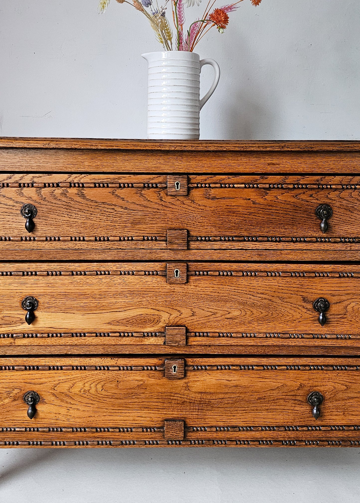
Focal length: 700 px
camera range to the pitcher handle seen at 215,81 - 5 ft
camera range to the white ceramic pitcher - 5 ft
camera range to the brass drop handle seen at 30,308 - 5 ft
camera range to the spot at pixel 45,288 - 5 ft
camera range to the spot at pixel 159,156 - 5 ft
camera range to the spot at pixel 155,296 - 5 ft
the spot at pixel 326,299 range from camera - 5 ft
